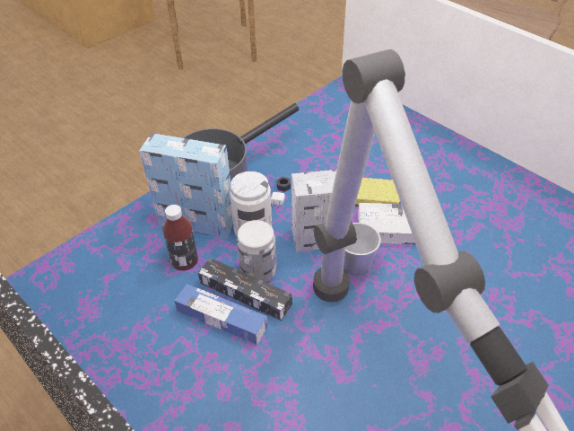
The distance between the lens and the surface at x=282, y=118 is 1.37 metres.
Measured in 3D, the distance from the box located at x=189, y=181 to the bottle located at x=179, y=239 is 0.12 metres.
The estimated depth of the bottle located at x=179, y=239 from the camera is 1.12 metres.
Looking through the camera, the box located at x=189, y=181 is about 1.14 metres away.
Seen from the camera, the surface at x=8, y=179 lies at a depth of 2.33 metres.
